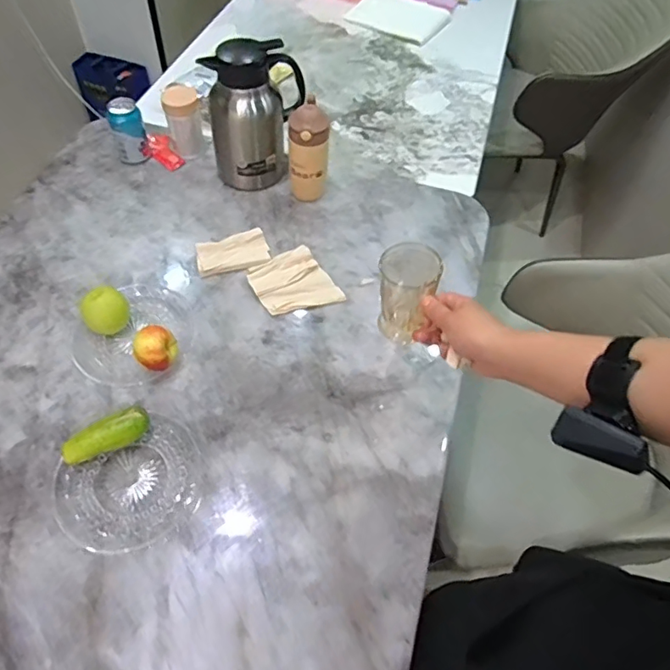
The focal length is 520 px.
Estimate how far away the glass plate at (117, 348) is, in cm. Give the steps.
Edge pixels: (73, 336), (191, 336)
Physical span ~ 19.0 cm
Span in the image = 191 - 73 = 118 px
Distance = focal length * physical span / span in the image = 520 * 19.0 / 118 = 83.7 cm
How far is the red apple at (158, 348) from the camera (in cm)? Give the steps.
Edge pixels: (155, 324), (155, 371)
Physical span ~ 7.1 cm
Span in the image = 371 - 324 = 47 px
Distance = focal length * physical span / span in the image = 520 * 7.1 / 47 = 78.6 cm
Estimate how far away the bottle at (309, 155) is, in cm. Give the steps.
Edge pixels: (310, 96), (310, 201)
Physical span ~ 20.0 cm
Span in the image = 201 - 96 = 105 px
Distance = focal length * physical span / span in the image = 520 * 20.0 / 105 = 99.0 cm
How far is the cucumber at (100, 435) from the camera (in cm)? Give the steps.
Edge pixels: (60, 454), (149, 418)
Physical span ~ 13.2 cm
Span in the image = sqrt((149 - 60)**2 + (454 - 418)**2) = 96 px
Distance = focal length * physical span / span in the image = 520 * 13.2 / 96 = 71.5 cm
